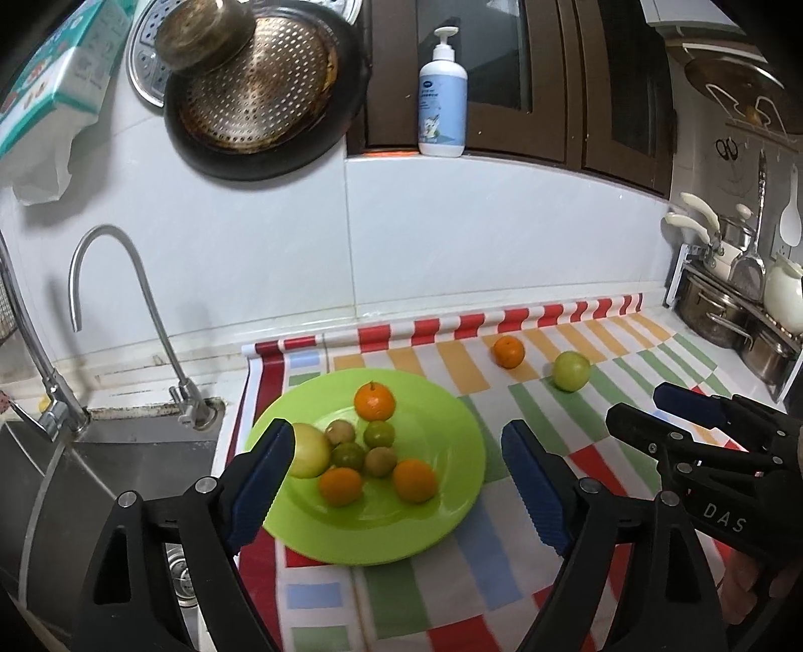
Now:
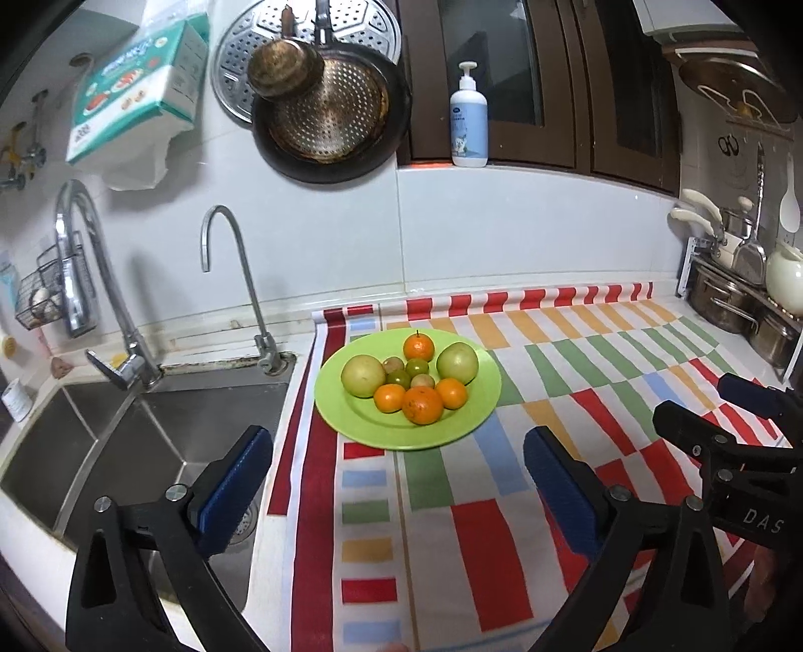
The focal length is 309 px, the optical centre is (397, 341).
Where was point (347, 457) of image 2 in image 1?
[290, 564]
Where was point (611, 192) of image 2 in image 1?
[606, 193]
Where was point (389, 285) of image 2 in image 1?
[336, 308]
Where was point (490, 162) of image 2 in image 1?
[466, 151]
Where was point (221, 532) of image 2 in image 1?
on the gripper
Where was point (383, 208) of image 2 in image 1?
[326, 210]
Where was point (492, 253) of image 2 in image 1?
[466, 265]
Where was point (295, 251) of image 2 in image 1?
[218, 269]
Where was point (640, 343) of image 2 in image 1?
[637, 371]
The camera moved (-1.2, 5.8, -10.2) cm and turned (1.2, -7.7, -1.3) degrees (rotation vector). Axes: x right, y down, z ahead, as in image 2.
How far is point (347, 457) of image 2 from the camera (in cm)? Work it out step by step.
In image 1: (290, 564)
Lens distortion: too large to triangulate
Depth by eye ~ 28.9 cm
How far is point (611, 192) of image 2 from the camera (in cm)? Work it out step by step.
In image 1: (606, 193)
Lens distortion: too large to triangulate
Depth by eye ~ 43.8 cm
